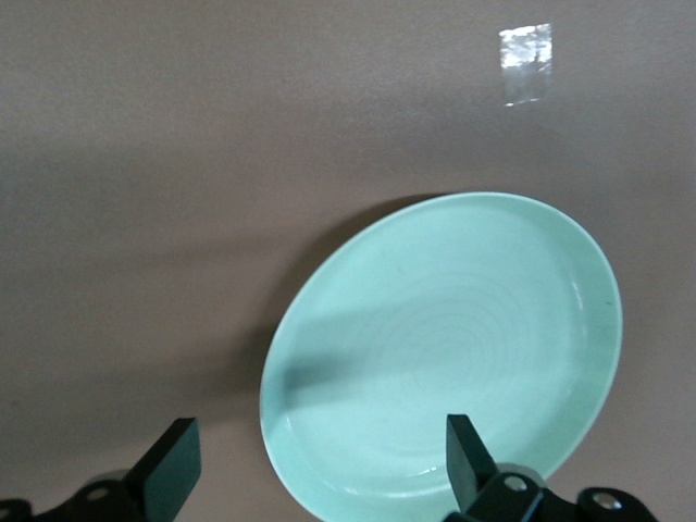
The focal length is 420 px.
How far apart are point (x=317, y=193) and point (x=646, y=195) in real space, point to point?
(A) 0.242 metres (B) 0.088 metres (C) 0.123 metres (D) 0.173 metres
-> D
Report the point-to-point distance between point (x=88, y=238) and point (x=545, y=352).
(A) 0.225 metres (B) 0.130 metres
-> A
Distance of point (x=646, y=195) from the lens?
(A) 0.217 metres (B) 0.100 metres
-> A
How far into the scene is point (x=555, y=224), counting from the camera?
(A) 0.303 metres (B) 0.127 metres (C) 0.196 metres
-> C
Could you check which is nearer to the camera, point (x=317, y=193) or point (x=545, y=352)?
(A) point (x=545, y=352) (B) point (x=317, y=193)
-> B
